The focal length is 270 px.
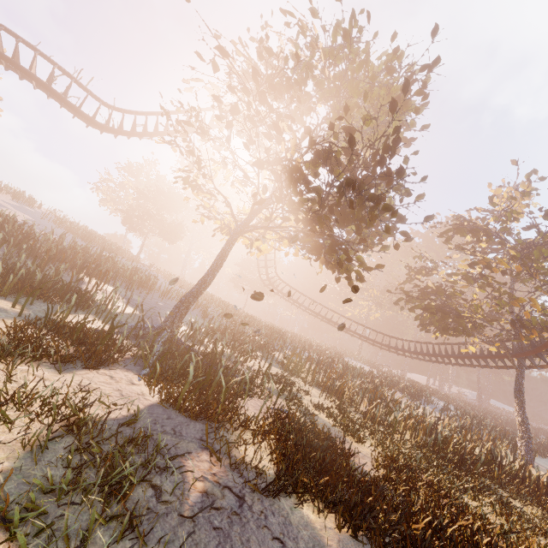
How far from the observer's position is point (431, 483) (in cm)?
777

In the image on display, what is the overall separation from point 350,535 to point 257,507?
1.58 m

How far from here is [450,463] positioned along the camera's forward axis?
425 inches

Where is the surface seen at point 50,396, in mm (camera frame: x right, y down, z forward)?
(-3661, 2009, 4480)

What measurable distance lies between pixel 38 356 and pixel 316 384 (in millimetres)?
12775

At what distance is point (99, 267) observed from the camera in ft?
51.4

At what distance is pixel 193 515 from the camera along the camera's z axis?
338 cm

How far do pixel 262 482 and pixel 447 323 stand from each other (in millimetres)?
23188

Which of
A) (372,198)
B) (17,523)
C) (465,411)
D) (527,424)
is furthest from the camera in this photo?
(465,411)

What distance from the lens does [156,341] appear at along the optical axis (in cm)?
945

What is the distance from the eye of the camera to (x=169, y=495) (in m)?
3.61

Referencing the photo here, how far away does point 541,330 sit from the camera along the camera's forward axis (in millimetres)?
18562

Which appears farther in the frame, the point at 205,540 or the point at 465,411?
the point at 465,411

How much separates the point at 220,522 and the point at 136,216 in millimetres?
39210

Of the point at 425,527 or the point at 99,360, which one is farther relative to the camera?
the point at 99,360

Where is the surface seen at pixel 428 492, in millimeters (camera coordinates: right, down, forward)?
(3801, 5380, 6738)

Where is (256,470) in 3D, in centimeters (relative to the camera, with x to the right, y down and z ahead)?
(-31, 342, 476)

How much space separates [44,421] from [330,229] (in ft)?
27.8

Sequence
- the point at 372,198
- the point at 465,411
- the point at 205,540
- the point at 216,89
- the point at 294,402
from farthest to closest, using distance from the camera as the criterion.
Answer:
the point at 465,411, the point at 294,402, the point at 216,89, the point at 372,198, the point at 205,540

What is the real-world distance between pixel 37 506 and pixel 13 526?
0.19m

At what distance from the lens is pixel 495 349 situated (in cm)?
2052

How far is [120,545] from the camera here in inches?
109

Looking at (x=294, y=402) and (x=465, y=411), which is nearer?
(x=294, y=402)
